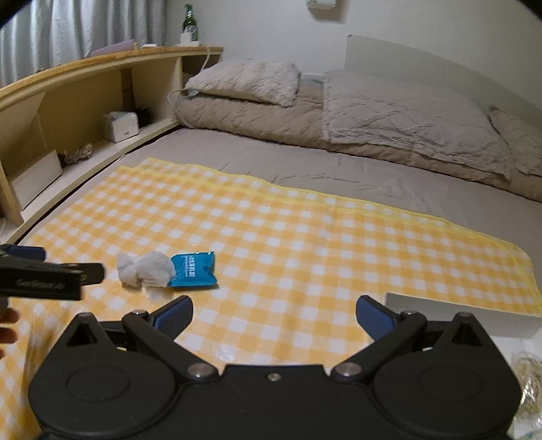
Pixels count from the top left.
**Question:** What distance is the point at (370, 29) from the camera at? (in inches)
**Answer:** Roughly 28.6 in.

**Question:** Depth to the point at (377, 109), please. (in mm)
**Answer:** Roughly 668 mm.

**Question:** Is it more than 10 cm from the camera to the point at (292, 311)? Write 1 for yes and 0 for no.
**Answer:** 1

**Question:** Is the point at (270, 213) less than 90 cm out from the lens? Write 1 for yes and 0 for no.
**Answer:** 1

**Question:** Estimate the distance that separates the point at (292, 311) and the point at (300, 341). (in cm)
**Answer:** Roughly 4.2 cm.

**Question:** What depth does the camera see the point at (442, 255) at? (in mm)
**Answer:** Roughly 371 mm.

